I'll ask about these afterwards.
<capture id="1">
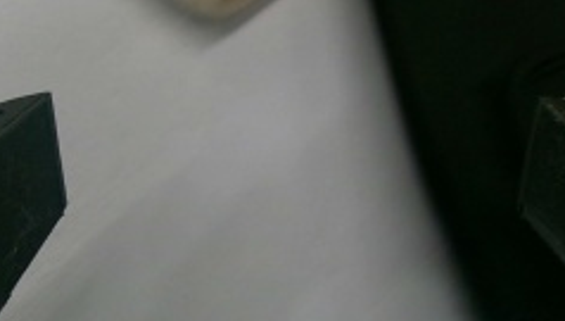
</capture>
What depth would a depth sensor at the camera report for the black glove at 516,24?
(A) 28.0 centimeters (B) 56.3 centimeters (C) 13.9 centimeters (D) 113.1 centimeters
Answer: C
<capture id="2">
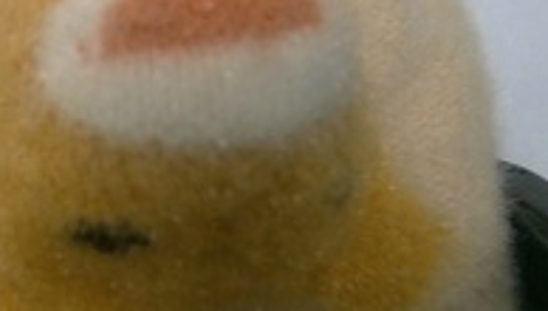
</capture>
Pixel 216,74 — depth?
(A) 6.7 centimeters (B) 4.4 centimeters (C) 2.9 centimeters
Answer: A
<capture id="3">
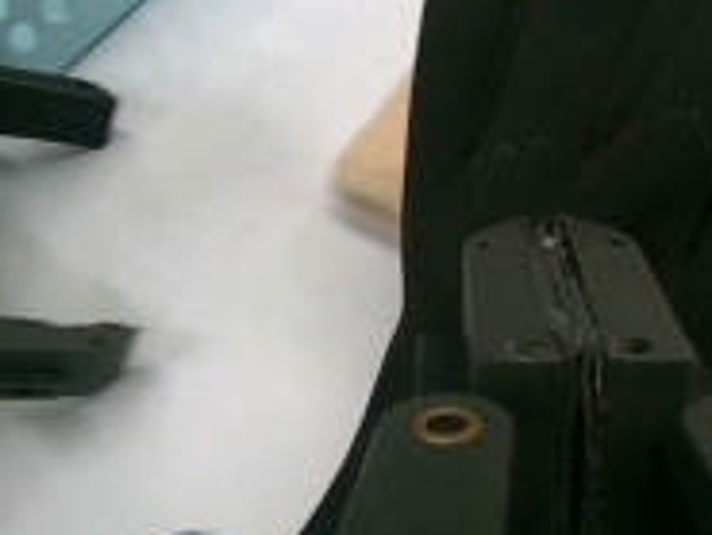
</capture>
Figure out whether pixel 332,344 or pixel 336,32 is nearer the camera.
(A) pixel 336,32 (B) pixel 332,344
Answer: B
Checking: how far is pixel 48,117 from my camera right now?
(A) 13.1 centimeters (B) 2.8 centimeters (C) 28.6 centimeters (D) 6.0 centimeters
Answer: C
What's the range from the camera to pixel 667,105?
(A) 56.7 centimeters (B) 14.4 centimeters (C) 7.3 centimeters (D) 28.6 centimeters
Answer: B
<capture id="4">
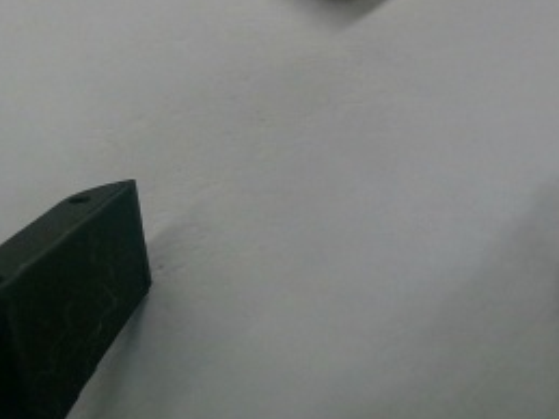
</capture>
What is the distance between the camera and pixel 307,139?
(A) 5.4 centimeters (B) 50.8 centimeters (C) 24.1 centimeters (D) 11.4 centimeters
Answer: D
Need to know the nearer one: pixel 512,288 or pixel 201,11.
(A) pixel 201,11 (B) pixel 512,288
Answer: B
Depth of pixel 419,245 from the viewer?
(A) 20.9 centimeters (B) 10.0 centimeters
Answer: B
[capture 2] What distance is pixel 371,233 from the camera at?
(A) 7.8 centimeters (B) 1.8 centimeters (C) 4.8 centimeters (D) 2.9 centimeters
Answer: A
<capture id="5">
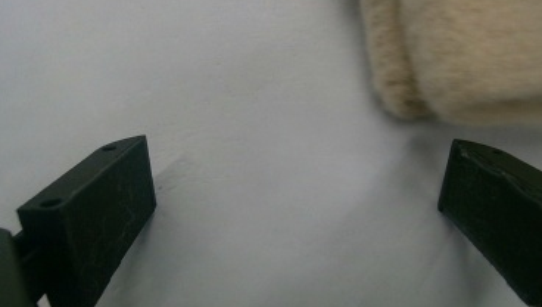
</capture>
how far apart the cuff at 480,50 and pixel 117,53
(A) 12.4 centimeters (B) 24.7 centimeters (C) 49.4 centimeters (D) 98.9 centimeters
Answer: A
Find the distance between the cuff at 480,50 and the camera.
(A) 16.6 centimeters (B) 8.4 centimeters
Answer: B
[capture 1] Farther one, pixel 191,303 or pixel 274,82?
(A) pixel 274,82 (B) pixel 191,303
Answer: A
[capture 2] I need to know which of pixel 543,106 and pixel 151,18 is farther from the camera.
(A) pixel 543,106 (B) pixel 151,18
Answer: A
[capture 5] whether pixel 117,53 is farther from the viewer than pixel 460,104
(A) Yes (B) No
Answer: A
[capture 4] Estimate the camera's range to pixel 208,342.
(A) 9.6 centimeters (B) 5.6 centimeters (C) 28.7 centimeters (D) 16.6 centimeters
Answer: A
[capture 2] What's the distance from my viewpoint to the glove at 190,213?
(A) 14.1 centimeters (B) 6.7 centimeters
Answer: B
